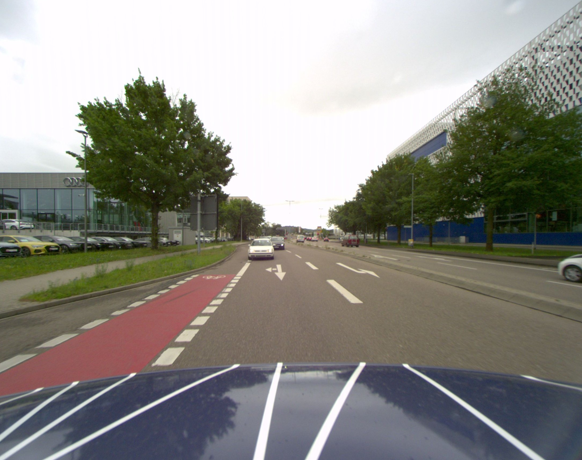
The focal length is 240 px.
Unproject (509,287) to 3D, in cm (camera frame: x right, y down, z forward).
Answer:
(687, 184, 798)

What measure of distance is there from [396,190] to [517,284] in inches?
1373

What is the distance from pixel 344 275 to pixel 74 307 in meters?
8.78

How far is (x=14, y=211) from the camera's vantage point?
3694 cm

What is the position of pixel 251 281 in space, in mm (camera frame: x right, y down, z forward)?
(-1560, 1976, 9275)

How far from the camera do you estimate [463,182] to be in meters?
26.4

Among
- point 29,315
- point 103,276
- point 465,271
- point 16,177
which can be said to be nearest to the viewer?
point 29,315

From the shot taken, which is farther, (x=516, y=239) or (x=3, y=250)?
(x=516, y=239)

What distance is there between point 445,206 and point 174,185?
3088 centimetres

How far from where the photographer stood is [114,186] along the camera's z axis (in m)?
17.3

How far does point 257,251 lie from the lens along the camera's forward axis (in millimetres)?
15882

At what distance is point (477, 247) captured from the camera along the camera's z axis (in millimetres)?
33164

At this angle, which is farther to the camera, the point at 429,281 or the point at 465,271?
the point at 465,271

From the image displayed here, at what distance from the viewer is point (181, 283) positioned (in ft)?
29.6

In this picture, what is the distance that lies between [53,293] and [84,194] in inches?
521

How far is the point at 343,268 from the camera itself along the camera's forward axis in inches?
477

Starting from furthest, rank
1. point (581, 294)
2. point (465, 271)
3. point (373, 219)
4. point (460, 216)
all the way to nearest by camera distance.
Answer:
point (373, 219) → point (460, 216) → point (465, 271) → point (581, 294)

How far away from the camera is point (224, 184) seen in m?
24.8

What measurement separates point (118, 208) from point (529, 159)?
8544 centimetres

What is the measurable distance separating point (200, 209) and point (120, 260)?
6248mm

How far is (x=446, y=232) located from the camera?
2168 inches

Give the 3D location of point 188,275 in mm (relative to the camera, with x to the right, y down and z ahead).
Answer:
(-4535, 2026, 10454)

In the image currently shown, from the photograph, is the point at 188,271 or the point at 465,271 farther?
the point at 465,271
